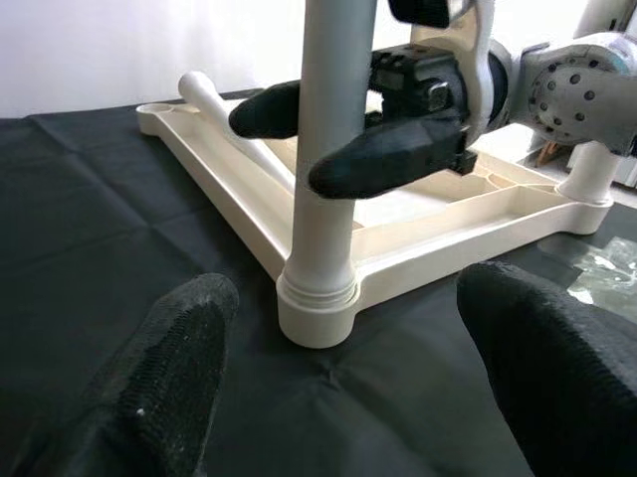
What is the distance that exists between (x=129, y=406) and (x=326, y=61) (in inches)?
6.48

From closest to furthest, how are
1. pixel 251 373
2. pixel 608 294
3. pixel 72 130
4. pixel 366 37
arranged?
1. pixel 366 37
2. pixel 251 373
3. pixel 608 294
4. pixel 72 130

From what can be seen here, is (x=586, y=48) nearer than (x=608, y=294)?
Yes

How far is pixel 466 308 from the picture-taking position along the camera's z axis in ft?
0.324

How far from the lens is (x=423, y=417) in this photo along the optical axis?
0.226 meters

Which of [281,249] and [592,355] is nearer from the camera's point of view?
[592,355]

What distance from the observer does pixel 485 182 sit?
44.3cm

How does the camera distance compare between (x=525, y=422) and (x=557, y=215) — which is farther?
(x=557, y=215)

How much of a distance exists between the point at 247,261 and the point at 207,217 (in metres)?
0.089

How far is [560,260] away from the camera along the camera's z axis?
0.377 metres

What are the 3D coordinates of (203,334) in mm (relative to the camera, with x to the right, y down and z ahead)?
(-22, 19, 78)

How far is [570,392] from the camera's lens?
0.062m

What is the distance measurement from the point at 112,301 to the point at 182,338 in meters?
0.256

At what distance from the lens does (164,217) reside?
1.303 feet

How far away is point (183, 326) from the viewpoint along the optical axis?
73 millimetres

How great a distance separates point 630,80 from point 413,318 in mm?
191

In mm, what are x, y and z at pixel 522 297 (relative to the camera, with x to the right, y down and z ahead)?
(40, 12, 78)

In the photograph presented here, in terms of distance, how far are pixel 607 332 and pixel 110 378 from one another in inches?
3.12

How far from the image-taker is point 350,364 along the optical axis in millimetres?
256

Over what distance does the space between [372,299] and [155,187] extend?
0.952 feet

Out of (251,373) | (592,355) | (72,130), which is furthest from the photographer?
(72,130)

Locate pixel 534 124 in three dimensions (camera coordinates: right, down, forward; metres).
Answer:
(0.134, -0.069, 0.245)

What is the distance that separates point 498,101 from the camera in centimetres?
23.4
